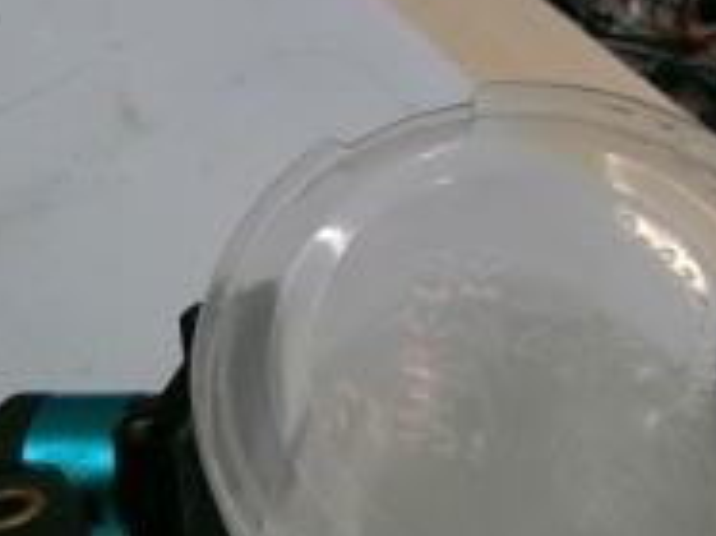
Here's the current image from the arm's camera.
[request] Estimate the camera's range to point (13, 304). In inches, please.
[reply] I'd say 12.7 inches.
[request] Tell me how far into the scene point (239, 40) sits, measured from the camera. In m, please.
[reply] Maybe 0.390 metres.
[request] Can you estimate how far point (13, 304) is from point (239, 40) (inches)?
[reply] It comes to 6.1 inches.
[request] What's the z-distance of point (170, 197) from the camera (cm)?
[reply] 34.3 centimetres.
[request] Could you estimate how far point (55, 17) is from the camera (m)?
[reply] Point (55, 17) sits about 0.413 metres away.
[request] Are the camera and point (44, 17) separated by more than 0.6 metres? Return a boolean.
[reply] False
